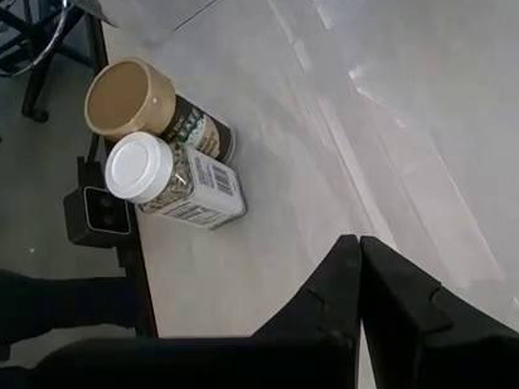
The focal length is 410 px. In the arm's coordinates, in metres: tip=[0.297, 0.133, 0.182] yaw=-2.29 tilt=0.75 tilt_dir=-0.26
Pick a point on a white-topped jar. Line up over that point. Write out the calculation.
White-topped jar: pixel (166, 176)
Spot straight below the gripper: (441, 286)
Offset right in the image ≈ -0.152 m
Offset up in the image ≈ 0.065 m
Image right, in the arm's axes = (cos(yaw), sin(yaw)) = (cos(-2.29), sin(-2.29)) = (-0.659, -0.752)
Image up, in the arm's axes = (-sin(yaw), cos(yaw)) = (0.752, -0.659)
Move = offset right × image right + offset up × image up = -0.152 × (-0.659, -0.752) + 0.065 × (0.752, -0.659) = (0.149, 0.071) m
Target = tip + move = (0.297, 0.133) + (0.149, 0.071) = (0.446, 0.204) m
Length of the move = √(0.149² + 0.071²) = 0.165 m
Lined up already (within 0.02 m)? 0.165 ≥ 0.02, so no
